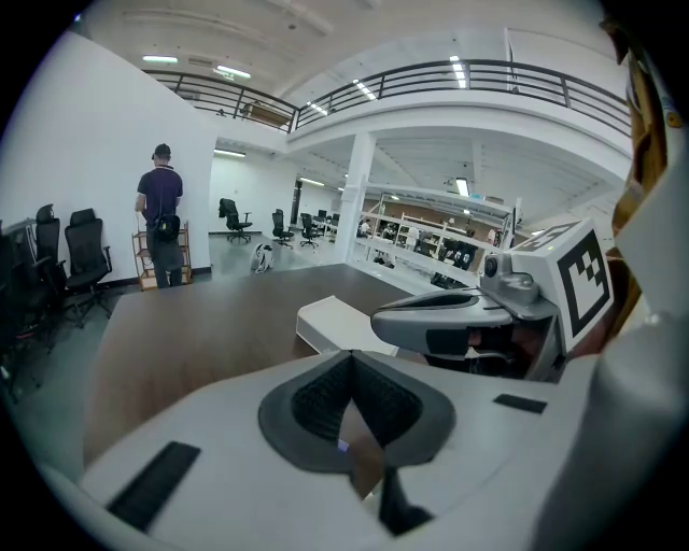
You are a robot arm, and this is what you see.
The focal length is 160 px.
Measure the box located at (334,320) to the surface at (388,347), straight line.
0.15 m.

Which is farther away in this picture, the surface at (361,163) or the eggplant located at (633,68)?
I can't find the eggplant in this picture.

